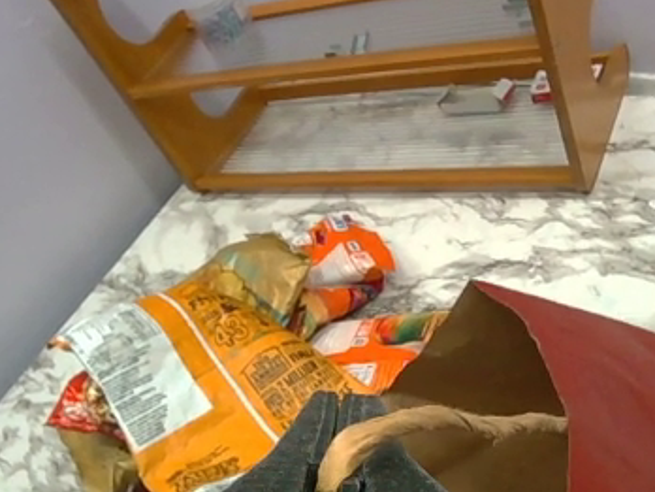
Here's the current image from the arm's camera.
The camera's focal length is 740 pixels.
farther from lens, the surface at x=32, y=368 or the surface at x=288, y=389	the surface at x=32, y=368
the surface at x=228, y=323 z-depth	58.6 cm
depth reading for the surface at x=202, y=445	52.4 cm
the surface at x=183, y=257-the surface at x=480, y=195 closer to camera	the surface at x=480, y=195
